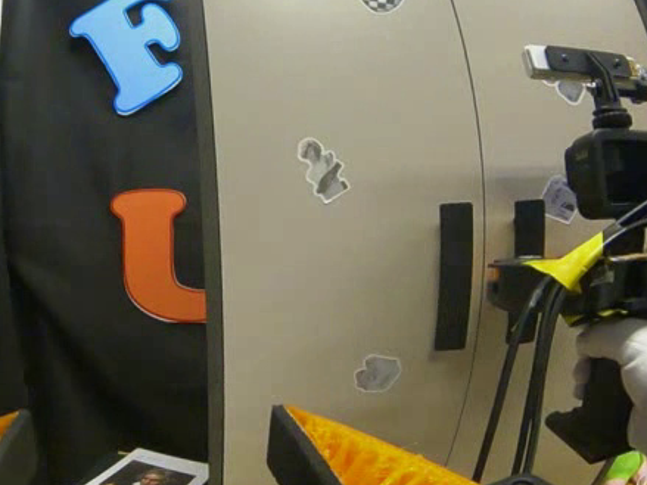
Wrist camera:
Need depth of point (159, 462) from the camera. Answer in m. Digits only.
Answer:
0.649
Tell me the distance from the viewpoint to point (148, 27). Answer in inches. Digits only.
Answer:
32.9
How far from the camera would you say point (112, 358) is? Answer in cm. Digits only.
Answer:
89.7
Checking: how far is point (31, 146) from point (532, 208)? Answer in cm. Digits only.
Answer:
93.1
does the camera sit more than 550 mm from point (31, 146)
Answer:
Yes.
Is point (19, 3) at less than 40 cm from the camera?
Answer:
No.
